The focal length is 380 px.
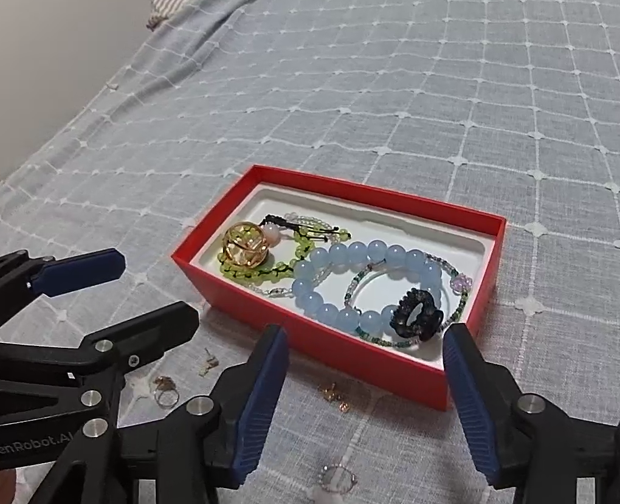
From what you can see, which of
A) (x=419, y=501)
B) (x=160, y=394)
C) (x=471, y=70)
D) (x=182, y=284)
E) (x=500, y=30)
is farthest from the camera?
(x=500, y=30)

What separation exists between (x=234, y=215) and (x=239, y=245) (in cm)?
2.9

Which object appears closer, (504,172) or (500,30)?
(504,172)

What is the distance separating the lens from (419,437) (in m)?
0.172

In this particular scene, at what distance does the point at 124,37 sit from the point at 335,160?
5.389ft

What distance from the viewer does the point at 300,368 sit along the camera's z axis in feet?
0.718

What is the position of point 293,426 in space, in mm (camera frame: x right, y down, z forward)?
(-12, 97, 194)

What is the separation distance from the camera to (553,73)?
1.324 ft

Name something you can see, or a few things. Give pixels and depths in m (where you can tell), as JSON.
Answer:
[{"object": "red cardboard box", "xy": [318, 344], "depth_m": 0.191}, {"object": "black beaded ring", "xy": [416, 313]}]

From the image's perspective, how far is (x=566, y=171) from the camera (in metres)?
0.274

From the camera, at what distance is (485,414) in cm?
7.2

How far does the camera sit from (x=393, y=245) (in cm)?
20.2

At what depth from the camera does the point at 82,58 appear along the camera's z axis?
1.218 m

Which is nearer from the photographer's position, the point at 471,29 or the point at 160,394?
the point at 160,394

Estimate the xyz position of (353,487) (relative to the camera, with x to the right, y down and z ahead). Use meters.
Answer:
(0.018, 0.120, 0.163)

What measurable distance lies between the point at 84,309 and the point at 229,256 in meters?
0.175

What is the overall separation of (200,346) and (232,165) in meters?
0.216

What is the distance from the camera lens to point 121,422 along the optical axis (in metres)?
0.214
